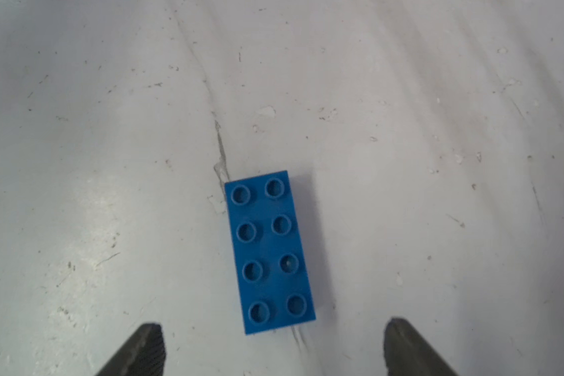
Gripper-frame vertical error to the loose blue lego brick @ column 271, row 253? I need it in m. 0.022 meters down
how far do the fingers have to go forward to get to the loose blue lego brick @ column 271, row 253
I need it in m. about 0.056 meters
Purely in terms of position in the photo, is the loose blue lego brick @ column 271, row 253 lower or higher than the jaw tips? higher
